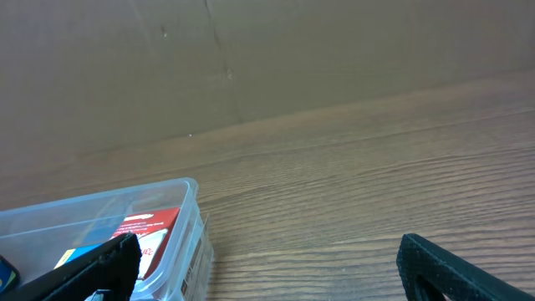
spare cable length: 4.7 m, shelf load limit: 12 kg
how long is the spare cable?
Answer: 4.7 m
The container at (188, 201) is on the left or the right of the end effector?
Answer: Hmm, left.
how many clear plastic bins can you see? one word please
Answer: one
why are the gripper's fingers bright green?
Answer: they aren't green, they're black.
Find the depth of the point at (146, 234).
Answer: Close to 26.7 cm.
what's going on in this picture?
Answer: a gripper's two dark fingers are over a wood-grain surface, with a clear plastic bin holding some colorful items off to the left and a plain wall behind.
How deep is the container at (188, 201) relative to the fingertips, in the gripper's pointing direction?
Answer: Approximately 15.3 cm.
